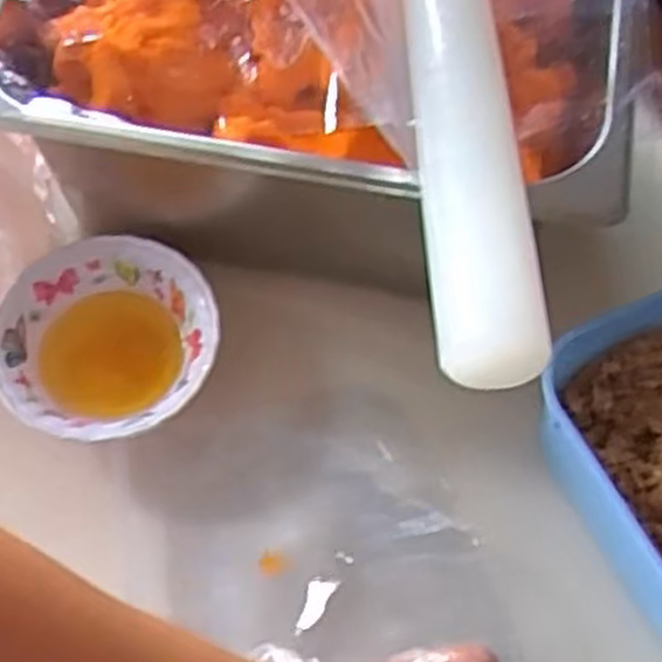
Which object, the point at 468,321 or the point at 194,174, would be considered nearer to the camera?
the point at 468,321

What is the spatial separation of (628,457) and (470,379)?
0.489 ft

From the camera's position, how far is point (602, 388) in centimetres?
47.3

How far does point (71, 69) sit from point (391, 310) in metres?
0.220

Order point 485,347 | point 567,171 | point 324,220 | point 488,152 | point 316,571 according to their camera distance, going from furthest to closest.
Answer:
point 324,220
point 316,571
point 567,171
point 488,152
point 485,347

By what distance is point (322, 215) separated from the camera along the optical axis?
1.680 feet

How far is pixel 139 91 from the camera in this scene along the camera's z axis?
0.458 metres

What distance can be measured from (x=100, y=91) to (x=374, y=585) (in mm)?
277

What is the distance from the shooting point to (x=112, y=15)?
466 mm

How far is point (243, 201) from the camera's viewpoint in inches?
20.12

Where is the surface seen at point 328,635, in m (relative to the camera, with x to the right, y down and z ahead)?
(-0.002, 0.145, 0.453)

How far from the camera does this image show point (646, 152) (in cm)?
41.8

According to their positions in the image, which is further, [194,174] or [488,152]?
[194,174]

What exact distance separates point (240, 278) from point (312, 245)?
0.052 metres

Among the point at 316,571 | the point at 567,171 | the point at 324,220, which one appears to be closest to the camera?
the point at 567,171

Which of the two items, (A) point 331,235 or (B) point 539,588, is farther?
(A) point 331,235

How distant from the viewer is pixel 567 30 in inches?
18.19

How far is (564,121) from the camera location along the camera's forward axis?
0.425 m

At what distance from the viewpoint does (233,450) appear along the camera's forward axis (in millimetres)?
478

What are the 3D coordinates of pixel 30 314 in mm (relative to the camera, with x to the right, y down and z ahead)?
(-167, -9, 507)

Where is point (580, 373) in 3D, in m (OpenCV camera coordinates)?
(0.124, 0.021, 0.482)

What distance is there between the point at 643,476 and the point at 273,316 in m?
0.219

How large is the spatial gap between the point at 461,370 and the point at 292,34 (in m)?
0.194
